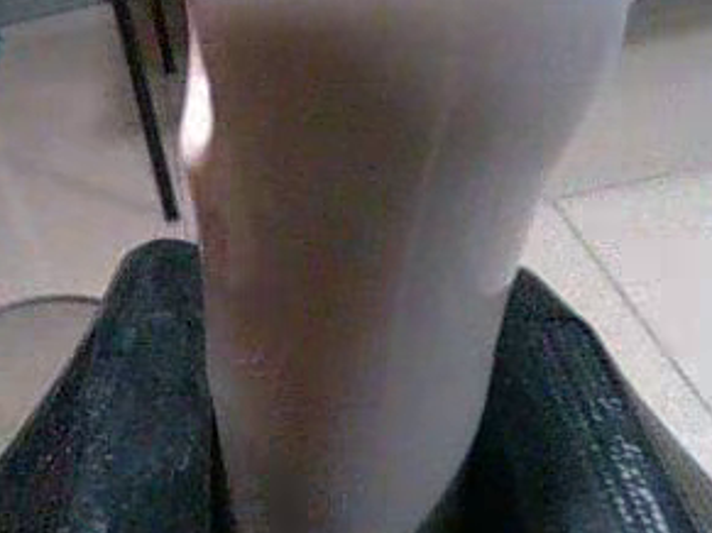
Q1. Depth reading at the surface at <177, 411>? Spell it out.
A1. six centimetres

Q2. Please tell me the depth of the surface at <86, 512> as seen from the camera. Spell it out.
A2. six centimetres

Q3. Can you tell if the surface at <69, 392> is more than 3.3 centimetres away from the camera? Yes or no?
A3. yes

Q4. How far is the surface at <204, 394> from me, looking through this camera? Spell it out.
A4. seven centimetres

